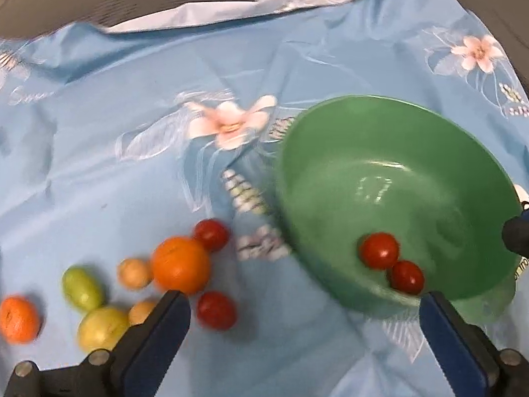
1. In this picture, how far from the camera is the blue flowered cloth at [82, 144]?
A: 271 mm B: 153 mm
A
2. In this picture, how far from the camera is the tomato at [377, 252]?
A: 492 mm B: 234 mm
B
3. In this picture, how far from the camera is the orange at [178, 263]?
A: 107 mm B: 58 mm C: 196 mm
C
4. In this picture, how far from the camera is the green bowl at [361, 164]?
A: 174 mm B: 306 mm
B
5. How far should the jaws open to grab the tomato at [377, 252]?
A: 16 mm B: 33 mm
B
